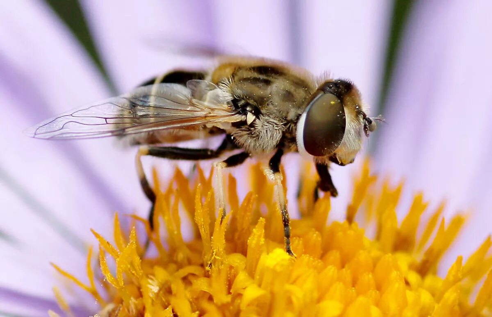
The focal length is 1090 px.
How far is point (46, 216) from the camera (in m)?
0.040
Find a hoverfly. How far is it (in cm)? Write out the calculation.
Position in the image: (231, 113)
Edge pixels: (34, 126), (379, 118)
Size in pixels = sqrt((379 - 34)**2 + (126 - 118)**2) = 345 px
Physical size ~ 1.1 cm
Depth = focal length * physical size / size in pixels = 1090 * 1.1 / 345 = 3.5 cm
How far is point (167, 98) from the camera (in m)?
0.034
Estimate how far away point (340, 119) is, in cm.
3.3
